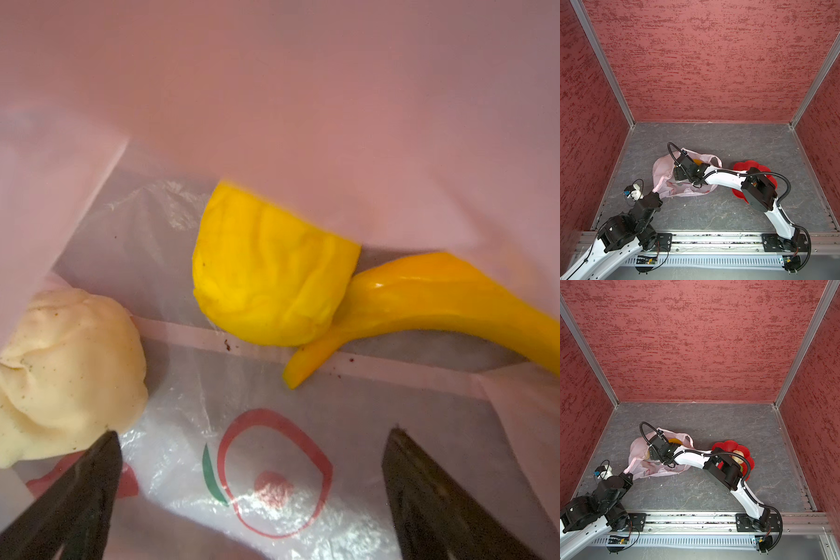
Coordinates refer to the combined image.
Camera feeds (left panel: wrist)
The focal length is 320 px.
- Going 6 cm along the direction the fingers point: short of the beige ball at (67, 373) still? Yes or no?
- no
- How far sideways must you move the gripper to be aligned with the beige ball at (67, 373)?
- left by 7.4 cm
